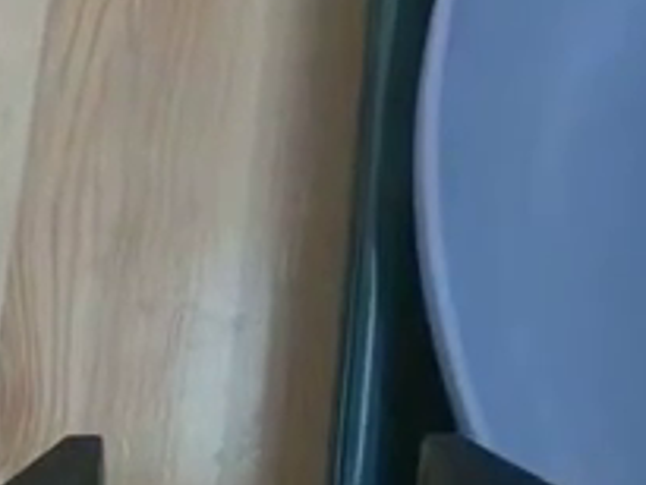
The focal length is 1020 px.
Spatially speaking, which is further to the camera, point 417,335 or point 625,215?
point 625,215

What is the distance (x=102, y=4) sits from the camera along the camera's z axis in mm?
194

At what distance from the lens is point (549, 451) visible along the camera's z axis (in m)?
0.192

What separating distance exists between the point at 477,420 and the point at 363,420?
22mm

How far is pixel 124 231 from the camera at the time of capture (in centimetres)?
18.6

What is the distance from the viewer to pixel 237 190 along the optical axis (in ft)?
0.641

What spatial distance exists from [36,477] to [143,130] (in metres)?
0.111

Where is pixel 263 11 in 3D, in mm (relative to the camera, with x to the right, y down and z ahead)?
(-13, -45, 205)

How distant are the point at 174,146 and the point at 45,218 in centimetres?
2.8

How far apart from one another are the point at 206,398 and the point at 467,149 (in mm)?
64

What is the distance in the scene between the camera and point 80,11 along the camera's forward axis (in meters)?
0.192

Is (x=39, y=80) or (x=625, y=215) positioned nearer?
(x=39, y=80)

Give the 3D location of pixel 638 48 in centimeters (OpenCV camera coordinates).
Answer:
(6.2, -3.9, 22.0)

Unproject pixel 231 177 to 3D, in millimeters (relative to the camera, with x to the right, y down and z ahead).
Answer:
(-18, -12, 195)

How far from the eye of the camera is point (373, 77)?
0.609 feet

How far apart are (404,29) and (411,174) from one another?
28 millimetres

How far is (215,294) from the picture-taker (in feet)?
0.622

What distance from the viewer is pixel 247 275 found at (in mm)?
193

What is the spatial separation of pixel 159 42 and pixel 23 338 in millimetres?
63

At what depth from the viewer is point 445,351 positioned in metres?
0.161

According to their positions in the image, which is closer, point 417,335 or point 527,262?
point 417,335
